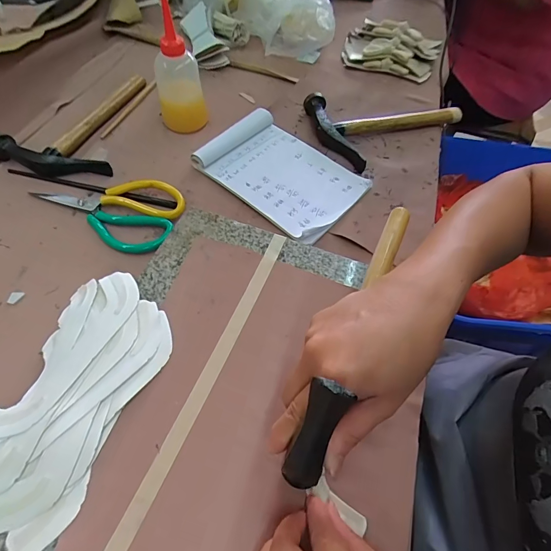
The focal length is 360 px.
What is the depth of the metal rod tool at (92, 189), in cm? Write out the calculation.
Edges: (8, 169), (176, 206)
Actual size across the line of sight ≈ 21.8 cm
Size in pixels = √((176 - 8)² + (206 - 169)²) = 172 px
Distance = focal length × actual size / size in pixels = 360 × 21.8 / 172 = 45.6 cm
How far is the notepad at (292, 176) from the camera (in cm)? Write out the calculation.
Edges: (223, 131), (342, 216)
Actual size across the line of sight ≈ 19.3 cm
Size in pixels = √((342 - 223)² + (216 - 131)²) = 146 px
Distance = focal length × actual size / size in pixels = 360 × 19.3 / 146 = 47.6 cm
